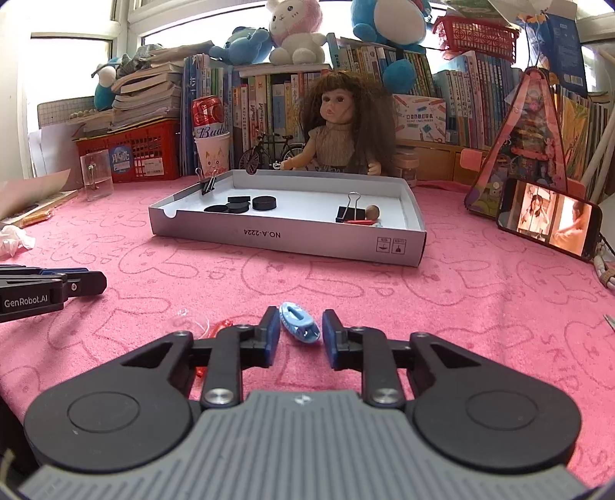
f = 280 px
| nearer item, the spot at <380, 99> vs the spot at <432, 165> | the spot at <380, 99> |
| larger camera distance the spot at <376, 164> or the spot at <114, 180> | the spot at <114, 180> |
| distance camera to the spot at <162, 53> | 0.556 meters |
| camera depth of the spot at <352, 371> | 0.152 meters |
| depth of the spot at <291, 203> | 0.426 meters |
